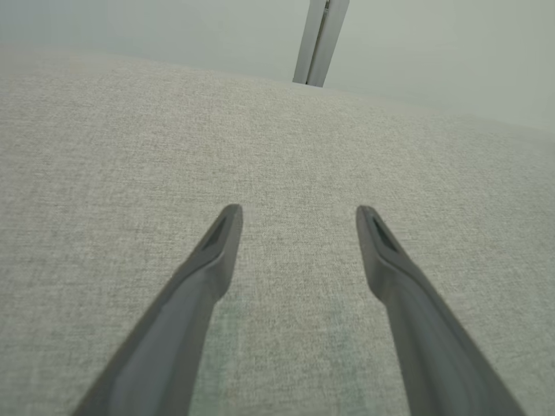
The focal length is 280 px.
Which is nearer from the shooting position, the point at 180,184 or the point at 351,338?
the point at 351,338

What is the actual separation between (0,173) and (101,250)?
8.2 centimetres

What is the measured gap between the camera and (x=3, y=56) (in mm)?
250

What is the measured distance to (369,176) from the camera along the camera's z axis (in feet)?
0.70

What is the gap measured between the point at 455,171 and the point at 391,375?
0.20 metres

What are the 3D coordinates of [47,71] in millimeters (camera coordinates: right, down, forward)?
(-201, -119, 241)

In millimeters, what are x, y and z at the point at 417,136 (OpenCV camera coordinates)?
(147, -75, 285)

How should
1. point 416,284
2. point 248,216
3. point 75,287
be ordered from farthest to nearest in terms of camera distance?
point 248,216 > point 75,287 > point 416,284

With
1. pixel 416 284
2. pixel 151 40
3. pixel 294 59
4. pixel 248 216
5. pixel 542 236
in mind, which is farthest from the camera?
pixel 294 59

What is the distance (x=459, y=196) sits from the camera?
22.0 centimetres

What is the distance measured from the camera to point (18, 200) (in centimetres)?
14.4

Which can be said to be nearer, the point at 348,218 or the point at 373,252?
the point at 373,252

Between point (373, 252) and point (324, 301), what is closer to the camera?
point (373, 252)

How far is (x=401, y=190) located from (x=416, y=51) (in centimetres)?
58.6

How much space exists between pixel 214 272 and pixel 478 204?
0.751 ft

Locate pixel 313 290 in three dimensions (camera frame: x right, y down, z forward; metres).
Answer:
(0.018, 0.041, 0.141)

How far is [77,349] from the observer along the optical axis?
0.11 metres

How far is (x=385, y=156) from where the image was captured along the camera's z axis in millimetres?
239

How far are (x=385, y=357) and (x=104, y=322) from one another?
121 mm

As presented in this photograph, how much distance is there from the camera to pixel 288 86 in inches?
12.70

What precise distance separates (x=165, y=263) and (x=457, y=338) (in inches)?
4.73

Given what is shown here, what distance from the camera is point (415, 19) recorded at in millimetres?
569

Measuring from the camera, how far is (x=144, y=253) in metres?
0.14
